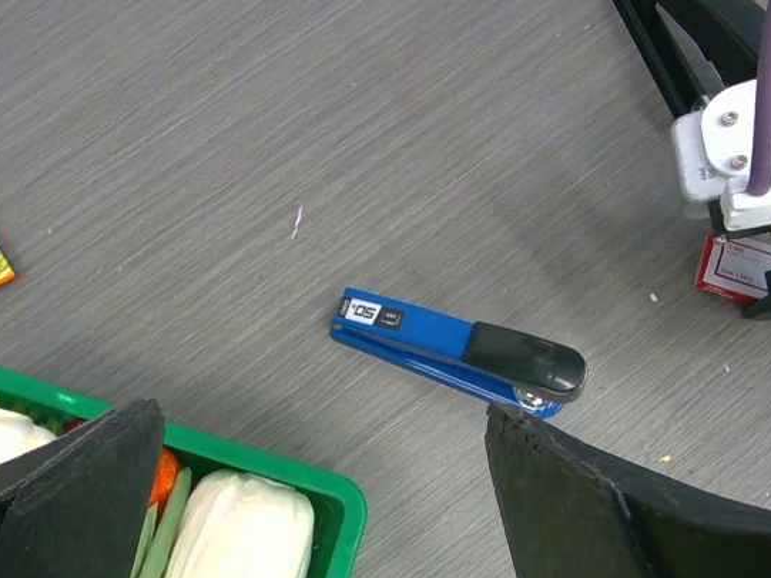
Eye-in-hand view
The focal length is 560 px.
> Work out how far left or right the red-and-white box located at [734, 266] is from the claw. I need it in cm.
26.5 to the right
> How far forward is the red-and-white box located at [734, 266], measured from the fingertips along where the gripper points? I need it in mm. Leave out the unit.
185
